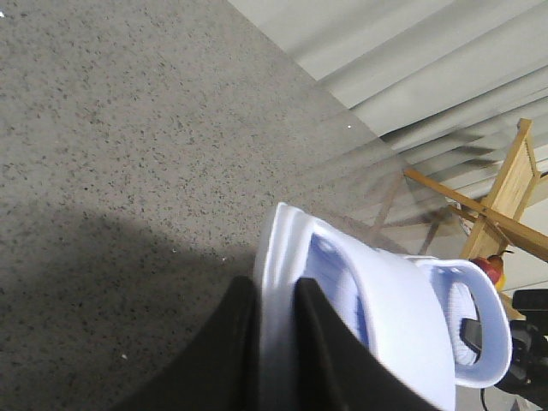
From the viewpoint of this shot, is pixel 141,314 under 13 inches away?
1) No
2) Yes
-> 2
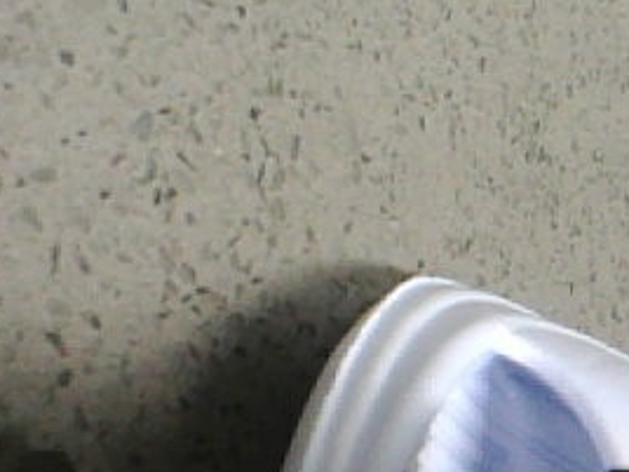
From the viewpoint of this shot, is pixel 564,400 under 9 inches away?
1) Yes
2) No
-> 1
